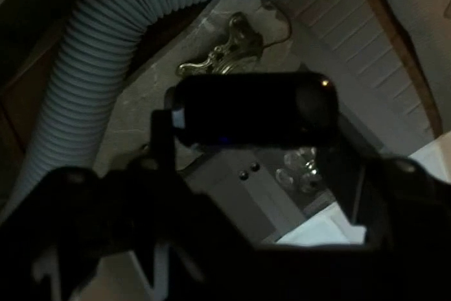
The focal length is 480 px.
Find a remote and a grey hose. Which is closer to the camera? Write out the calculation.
Remote: at (251, 108), depth: about 15.0 cm
Grey hose: at (103, 40), depth: about 74.8 cm
Comparison: 15.0 < 74.8
Answer: remote
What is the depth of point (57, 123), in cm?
79.6
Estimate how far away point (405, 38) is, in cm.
109.9
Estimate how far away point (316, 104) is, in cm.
14.8
